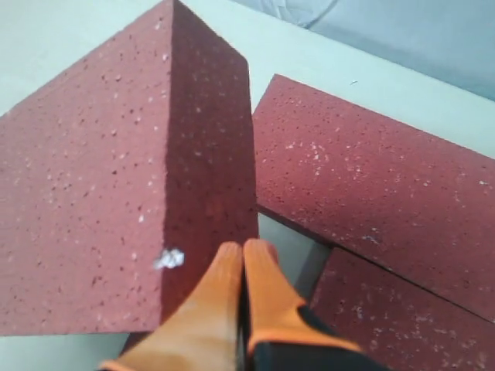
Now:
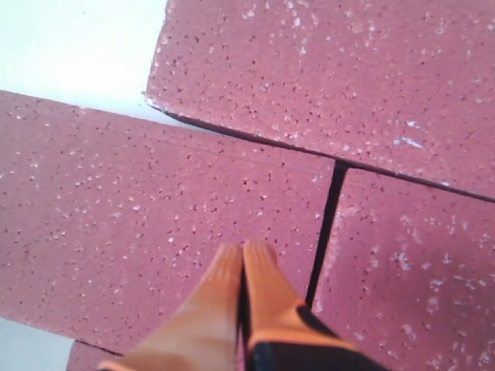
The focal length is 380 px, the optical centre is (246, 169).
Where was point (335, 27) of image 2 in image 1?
[338, 165]
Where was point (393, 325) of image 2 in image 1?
hidden
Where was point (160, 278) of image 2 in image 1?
hidden
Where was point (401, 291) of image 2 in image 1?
[354, 332]
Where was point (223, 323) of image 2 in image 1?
on the gripper
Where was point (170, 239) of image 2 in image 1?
hidden
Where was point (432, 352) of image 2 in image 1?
out of view
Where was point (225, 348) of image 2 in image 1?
on the gripper
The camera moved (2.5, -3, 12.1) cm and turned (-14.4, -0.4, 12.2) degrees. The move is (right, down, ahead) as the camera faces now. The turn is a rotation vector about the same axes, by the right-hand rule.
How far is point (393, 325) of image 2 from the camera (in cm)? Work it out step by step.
Same point in image 1: hidden, so can't triangulate
Estimated depth: about 18.0 cm
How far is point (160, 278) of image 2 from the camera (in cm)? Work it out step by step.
Same point in image 1: hidden, so can't triangulate
Estimated depth: about 19.6 cm
